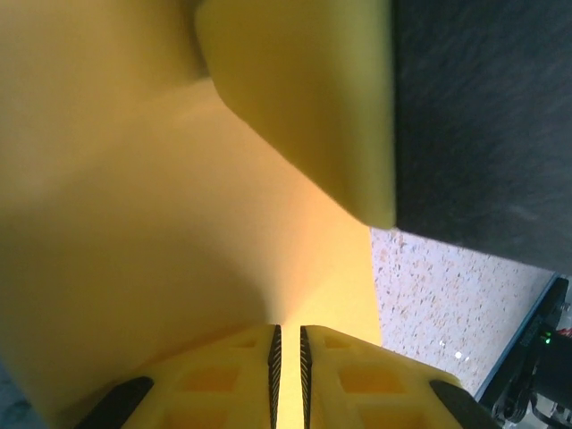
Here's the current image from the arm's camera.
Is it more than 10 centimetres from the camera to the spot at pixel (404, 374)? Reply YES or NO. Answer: NO
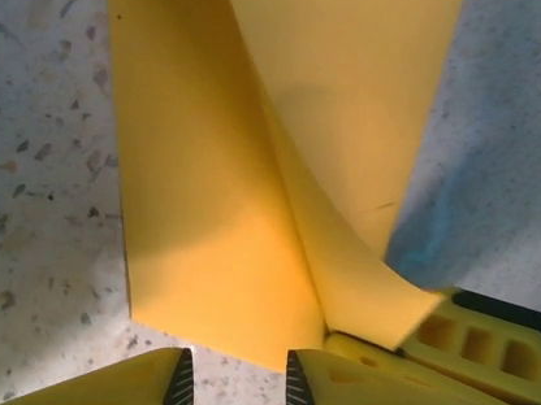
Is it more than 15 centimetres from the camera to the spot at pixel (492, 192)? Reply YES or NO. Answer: YES
